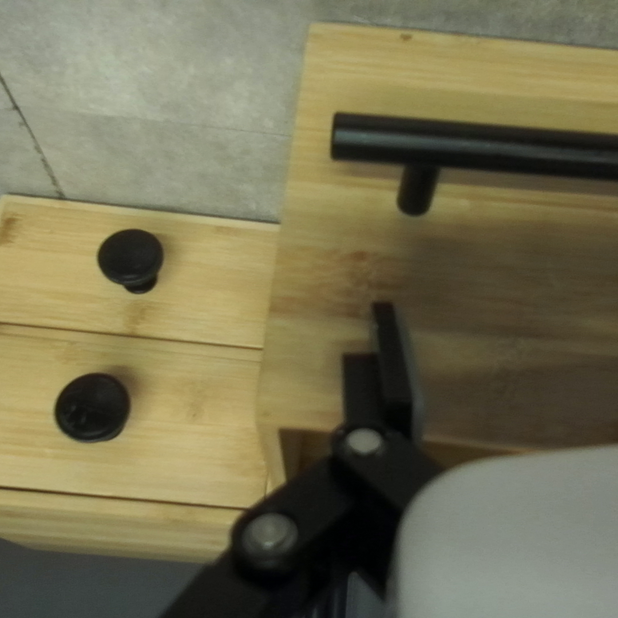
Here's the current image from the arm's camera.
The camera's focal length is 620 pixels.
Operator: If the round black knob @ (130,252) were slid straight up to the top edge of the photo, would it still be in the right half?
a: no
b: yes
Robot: a
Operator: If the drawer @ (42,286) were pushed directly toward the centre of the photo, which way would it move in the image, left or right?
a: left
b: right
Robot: b
